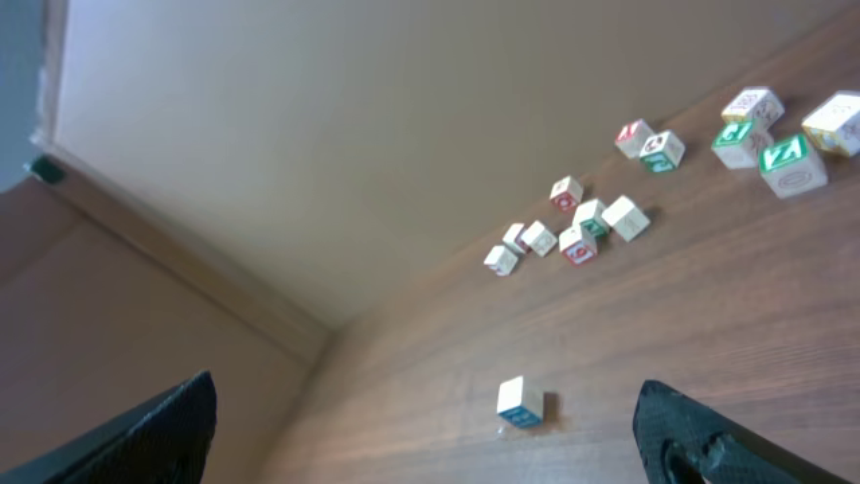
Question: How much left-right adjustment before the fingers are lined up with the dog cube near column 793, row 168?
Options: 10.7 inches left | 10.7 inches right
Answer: 10.7 inches right

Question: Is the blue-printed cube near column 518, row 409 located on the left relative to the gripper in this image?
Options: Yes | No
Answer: No

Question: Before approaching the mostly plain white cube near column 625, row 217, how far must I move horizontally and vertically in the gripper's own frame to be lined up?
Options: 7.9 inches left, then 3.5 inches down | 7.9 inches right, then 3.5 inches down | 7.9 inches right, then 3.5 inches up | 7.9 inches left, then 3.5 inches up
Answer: 7.9 inches right, then 3.5 inches down

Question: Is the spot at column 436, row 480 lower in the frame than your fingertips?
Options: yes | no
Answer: yes

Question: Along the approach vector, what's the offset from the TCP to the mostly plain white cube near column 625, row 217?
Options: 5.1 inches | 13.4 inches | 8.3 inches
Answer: 13.4 inches

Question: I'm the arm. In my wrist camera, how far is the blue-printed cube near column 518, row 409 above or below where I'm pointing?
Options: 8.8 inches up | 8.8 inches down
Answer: 8.8 inches down

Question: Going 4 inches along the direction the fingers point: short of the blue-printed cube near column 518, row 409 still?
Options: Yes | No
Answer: Yes

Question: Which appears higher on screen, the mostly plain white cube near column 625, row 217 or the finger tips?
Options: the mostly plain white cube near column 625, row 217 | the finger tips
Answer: the mostly plain white cube near column 625, row 217

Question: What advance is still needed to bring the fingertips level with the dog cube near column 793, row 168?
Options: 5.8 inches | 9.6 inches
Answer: 9.6 inches

